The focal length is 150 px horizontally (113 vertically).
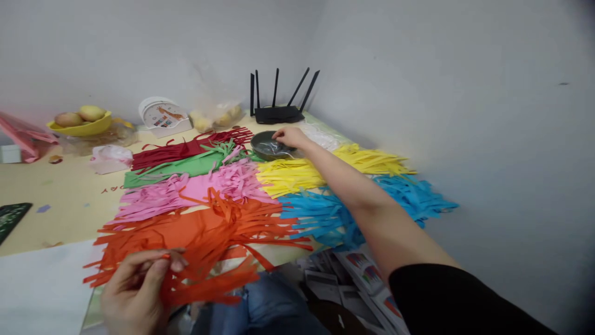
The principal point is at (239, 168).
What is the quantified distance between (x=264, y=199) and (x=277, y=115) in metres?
0.50

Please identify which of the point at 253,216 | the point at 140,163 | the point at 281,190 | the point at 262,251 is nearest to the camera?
the point at 262,251

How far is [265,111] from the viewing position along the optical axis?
68.5cm

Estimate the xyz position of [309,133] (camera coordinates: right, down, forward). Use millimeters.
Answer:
(273, -183, 576)

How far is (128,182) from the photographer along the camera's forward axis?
0.46m

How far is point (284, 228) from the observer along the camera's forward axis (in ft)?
1.15

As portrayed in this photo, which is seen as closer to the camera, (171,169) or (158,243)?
(158,243)

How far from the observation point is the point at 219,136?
1.968 ft

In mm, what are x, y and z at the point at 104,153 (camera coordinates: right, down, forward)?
(-450, -68, 496)

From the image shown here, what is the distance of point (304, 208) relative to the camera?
38.2 cm

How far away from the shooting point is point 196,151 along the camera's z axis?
0.55m

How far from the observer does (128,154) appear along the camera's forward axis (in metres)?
0.54

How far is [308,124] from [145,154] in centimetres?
68.8

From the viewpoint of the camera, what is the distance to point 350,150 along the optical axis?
0.50 meters

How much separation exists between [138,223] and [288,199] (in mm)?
383

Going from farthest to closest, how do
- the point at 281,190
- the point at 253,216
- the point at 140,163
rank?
1. the point at 140,163
2. the point at 281,190
3. the point at 253,216

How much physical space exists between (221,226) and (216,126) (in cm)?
49.7

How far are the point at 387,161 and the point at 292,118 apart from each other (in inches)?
15.52

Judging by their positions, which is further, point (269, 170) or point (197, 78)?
point (197, 78)

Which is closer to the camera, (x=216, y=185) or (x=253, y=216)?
(x=253, y=216)

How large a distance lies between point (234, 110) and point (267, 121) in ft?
0.51

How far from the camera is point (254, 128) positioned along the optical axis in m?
0.65

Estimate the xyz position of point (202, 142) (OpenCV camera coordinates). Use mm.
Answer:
(-144, -141, 592)
